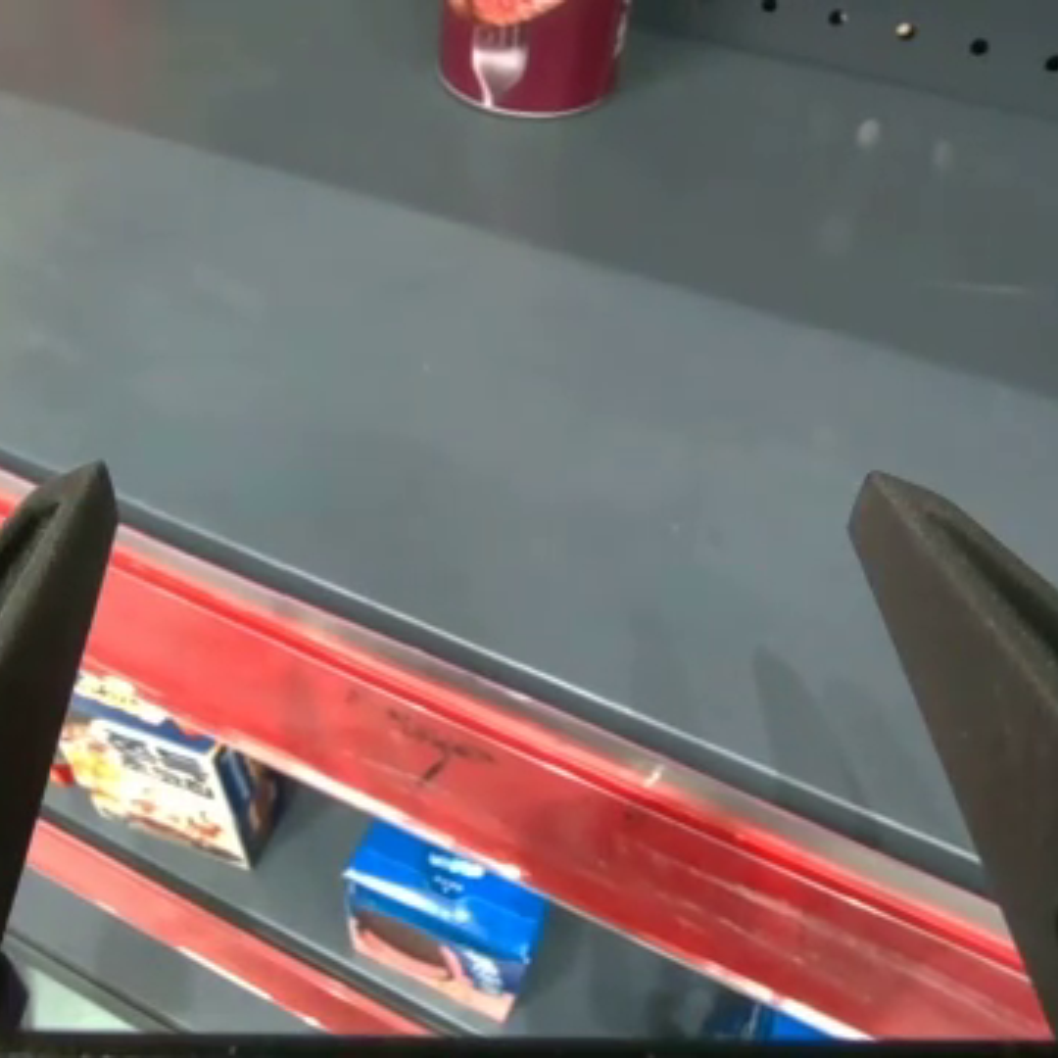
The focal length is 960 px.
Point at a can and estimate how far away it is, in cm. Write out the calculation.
Position in the image: (527, 48)
Edge pixels: (442, 58), (618, 58)
Size in pixels = 618 - 442 = 176 px
Real size ≈ 6.3 cm
Depth = focal length · real size / size in pixels = 960 · 6.3 / 176 = 34.4 cm
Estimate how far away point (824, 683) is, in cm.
20.7
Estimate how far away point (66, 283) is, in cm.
28.6
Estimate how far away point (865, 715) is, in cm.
20.2
